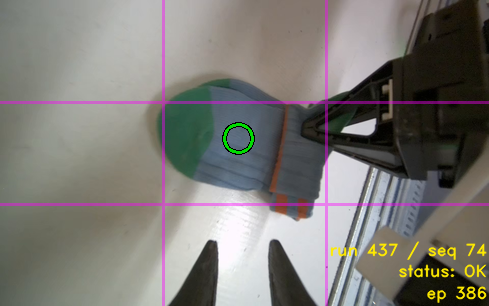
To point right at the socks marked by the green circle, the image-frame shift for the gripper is up.
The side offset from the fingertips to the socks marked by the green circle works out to 0.3 cm left.
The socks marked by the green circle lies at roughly 15.7 cm from the camera.
